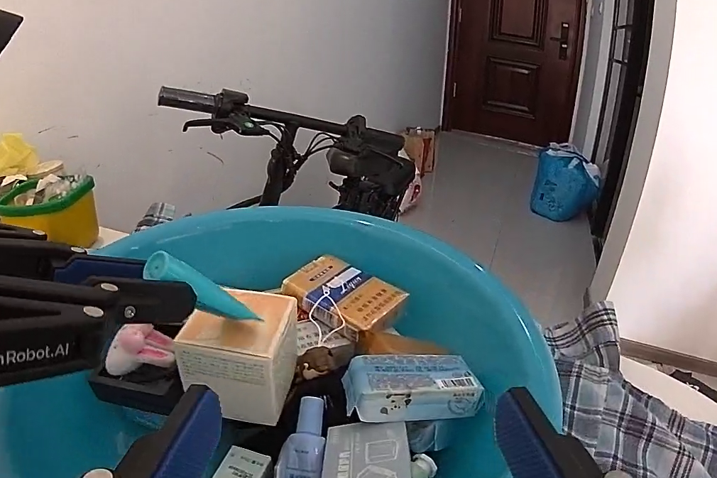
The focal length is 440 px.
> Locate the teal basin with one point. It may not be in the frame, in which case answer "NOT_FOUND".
(499, 299)
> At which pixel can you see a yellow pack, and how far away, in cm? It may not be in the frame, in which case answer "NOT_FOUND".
(350, 299), 32.1 centimeters
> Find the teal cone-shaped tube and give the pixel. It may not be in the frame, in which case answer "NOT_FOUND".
(208, 288)
